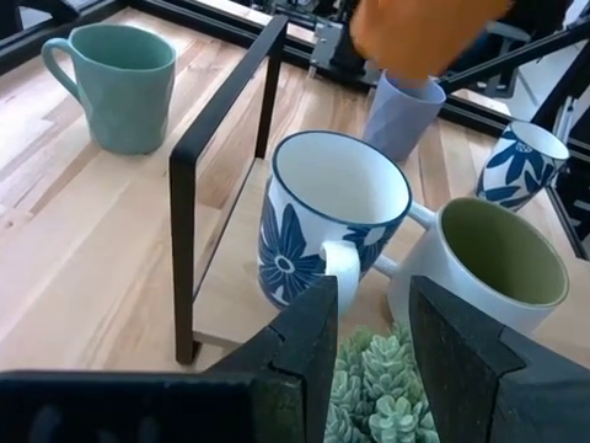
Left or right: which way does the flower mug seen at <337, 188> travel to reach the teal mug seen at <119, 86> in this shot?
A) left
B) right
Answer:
A
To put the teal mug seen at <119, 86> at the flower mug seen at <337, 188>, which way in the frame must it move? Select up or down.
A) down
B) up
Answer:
A
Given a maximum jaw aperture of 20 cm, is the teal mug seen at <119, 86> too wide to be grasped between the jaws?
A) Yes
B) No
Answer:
B
